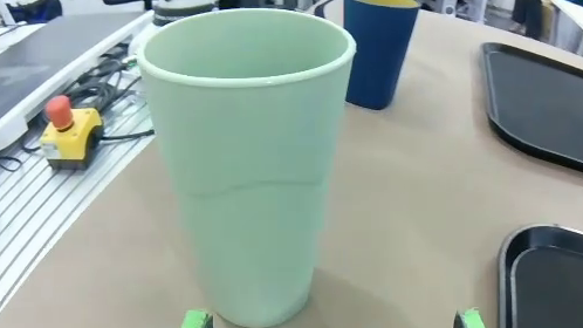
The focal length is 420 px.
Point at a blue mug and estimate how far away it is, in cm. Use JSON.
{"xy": [378, 16], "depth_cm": 36.6}
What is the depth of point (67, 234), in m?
0.281
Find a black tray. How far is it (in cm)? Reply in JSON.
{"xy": [563, 116], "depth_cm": 49.2}
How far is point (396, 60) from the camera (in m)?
0.409
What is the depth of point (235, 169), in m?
0.151
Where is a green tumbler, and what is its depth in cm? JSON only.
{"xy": [246, 84], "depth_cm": 12.7}
